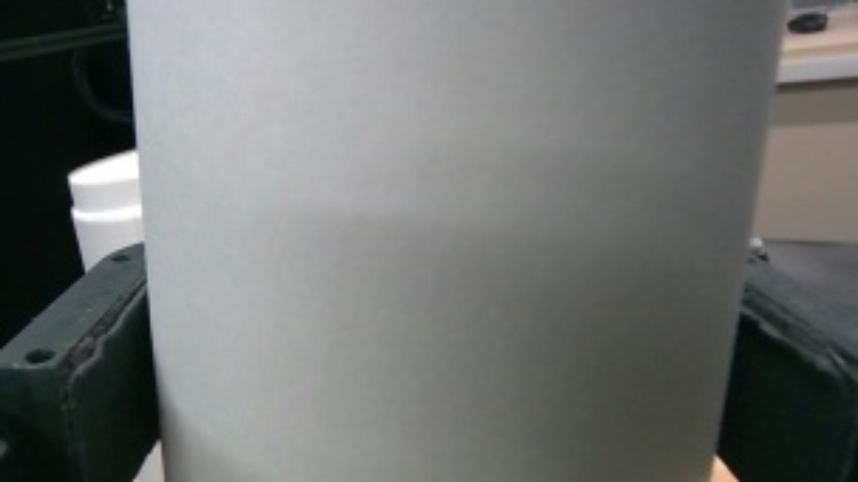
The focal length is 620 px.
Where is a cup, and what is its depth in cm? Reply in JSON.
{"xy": [451, 231], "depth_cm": 5.3}
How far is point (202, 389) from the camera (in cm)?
6.7
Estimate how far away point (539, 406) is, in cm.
5.8
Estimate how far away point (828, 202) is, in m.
1.28
